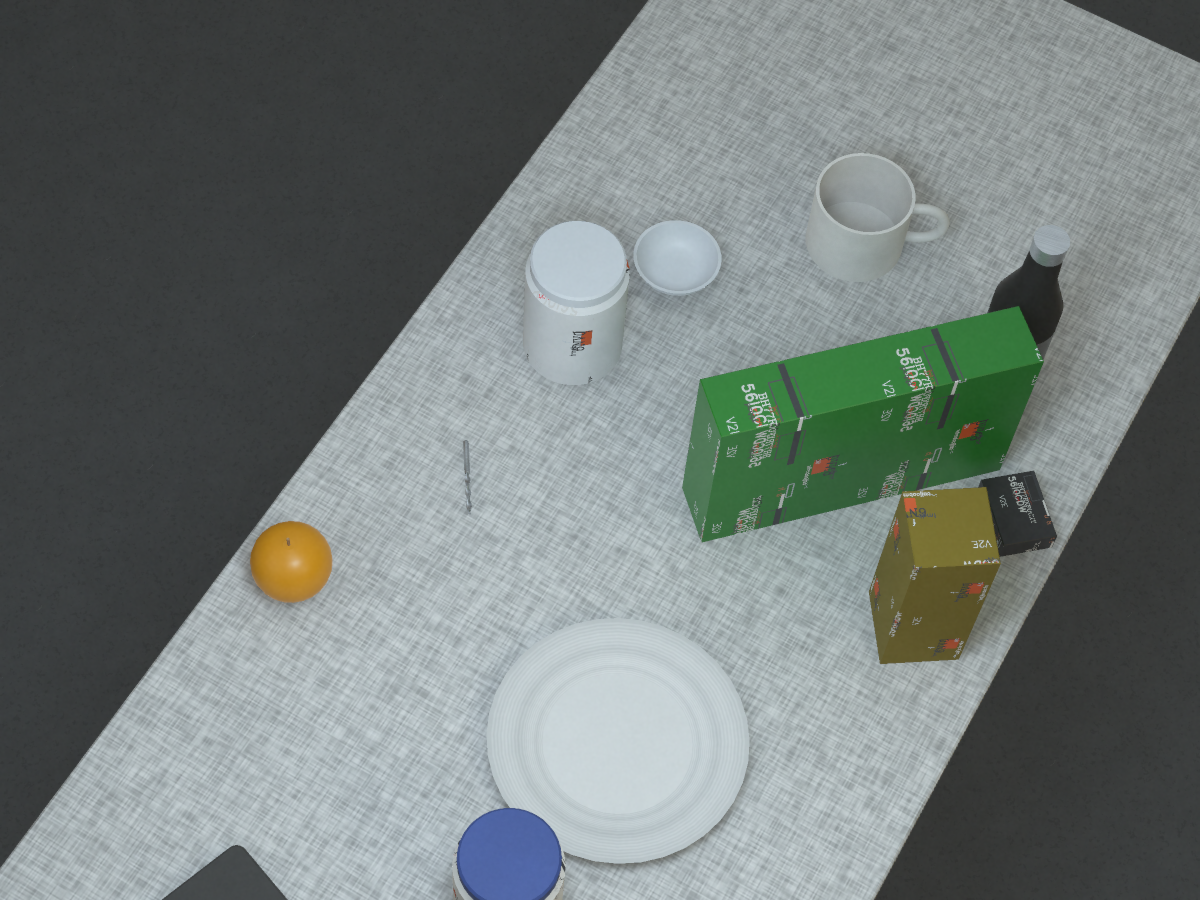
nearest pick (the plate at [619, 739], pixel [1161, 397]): The plate at [619, 739]
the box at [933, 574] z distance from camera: 1.83 meters
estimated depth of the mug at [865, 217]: 2.20 meters
